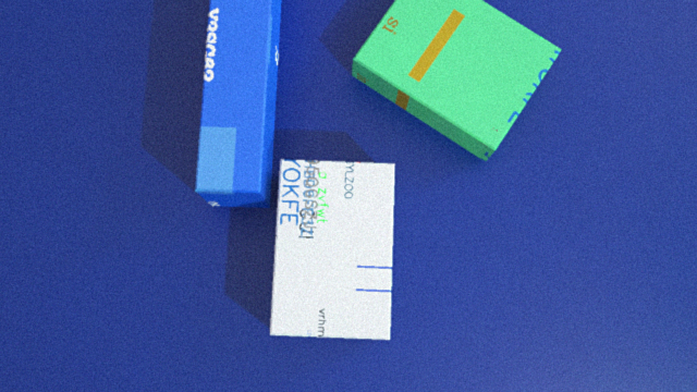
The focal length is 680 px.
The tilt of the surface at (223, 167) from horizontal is 0 degrees.
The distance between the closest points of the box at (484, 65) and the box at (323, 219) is 29 mm.
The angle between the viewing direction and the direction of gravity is 11 degrees.
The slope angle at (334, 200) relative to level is 0 degrees.
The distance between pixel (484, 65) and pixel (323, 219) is 94 mm.
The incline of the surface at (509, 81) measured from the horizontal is 0 degrees.
